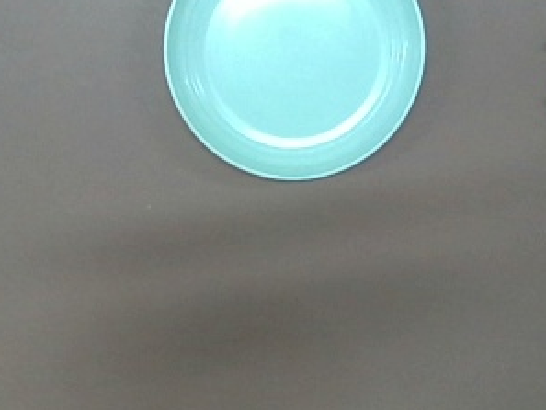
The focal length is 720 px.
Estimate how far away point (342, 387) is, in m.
0.61
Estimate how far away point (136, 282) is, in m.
0.59
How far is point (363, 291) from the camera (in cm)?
59.3
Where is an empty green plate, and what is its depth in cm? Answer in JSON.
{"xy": [295, 46], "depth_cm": 55.6}
